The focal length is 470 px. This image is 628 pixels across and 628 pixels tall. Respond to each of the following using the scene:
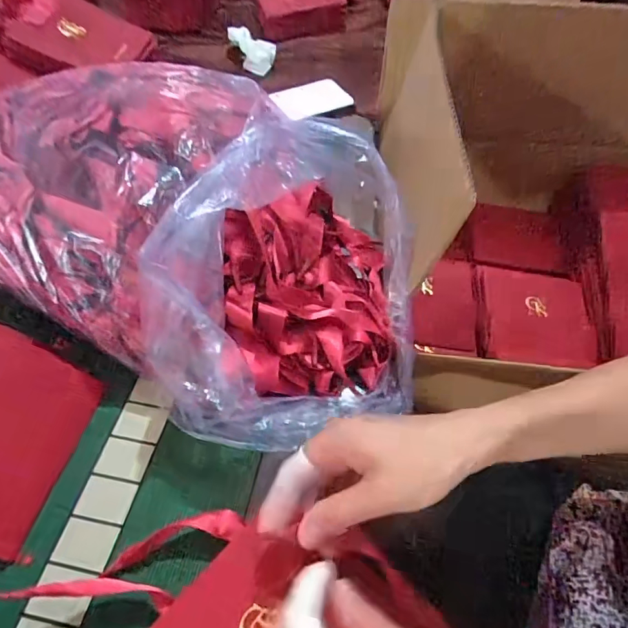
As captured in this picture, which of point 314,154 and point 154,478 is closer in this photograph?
point 154,478

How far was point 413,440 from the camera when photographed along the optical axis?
280mm

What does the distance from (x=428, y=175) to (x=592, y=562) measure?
1.803 feet

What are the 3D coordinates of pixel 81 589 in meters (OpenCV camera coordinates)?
(-0.144, 0.170, 0.288)

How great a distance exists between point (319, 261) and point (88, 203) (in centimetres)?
19.5

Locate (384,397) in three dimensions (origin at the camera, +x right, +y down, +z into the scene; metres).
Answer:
(0.061, 0.072, 0.404)

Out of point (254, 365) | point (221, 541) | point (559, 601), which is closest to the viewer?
point (221, 541)

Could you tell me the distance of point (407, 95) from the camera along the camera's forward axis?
55.6cm

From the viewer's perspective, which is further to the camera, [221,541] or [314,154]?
[314,154]

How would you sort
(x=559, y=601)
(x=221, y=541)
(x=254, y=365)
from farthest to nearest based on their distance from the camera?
(x=559, y=601), (x=254, y=365), (x=221, y=541)

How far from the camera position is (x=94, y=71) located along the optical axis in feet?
1.537

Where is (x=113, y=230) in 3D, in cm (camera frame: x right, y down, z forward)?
(-15.4, -6.4, 35.8)

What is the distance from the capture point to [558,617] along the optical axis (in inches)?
15.28

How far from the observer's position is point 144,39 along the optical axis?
2.290 ft

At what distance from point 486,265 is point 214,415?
0.481 m

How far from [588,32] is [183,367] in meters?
0.561

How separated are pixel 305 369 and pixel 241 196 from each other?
0.487ft

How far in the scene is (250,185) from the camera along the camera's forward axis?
0.348 m

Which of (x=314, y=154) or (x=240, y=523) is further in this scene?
(x=314, y=154)

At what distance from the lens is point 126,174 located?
1.236ft

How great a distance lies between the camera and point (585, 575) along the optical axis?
0.392m

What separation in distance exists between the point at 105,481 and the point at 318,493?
17.8cm

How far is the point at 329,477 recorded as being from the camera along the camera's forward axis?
0.947 ft
